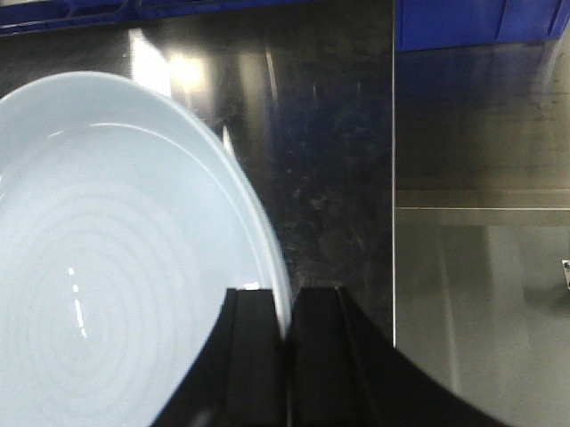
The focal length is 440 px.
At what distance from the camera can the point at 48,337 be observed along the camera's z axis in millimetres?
171

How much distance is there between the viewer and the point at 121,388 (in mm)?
162

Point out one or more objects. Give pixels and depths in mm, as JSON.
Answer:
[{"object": "steel worktop", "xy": [320, 133], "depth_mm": 363}, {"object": "plates", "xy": [107, 266], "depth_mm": 170}]

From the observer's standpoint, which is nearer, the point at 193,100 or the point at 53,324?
the point at 53,324

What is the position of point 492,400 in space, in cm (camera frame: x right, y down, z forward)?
(42.5, 42.2, 92.2)

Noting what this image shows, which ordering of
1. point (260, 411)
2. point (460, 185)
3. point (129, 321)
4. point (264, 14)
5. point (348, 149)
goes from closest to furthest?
point (260, 411) → point (129, 321) → point (348, 149) → point (264, 14) → point (460, 185)

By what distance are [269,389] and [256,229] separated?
0.05 metres

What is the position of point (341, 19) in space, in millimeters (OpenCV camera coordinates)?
(55, -177, 446)

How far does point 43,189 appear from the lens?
6.87 inches

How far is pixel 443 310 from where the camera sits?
1033mm

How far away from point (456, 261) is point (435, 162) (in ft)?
1.19

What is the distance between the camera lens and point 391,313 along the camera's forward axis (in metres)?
0.27

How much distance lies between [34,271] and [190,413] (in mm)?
132

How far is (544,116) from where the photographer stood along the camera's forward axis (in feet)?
2.77

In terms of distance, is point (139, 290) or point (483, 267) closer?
point (139, 290)

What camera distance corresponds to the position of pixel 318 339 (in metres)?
0.09

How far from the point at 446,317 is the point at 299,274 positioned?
2.772ft

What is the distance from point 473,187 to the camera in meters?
0.78
